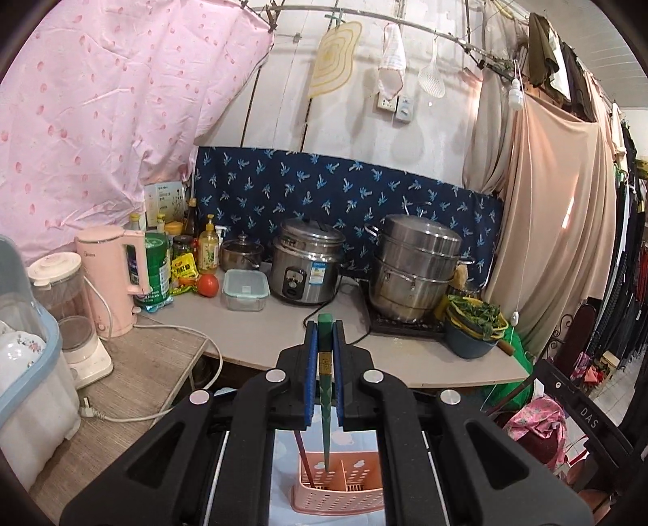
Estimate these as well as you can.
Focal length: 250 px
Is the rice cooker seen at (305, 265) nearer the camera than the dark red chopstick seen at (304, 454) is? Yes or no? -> no
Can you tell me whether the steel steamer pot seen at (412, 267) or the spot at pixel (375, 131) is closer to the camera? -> The steel steamer pot seen at (412, 267) is in front.
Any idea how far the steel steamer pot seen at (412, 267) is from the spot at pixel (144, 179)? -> Estimated: 98.2cm.
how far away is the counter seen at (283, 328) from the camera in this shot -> The depth is 70.6cm.
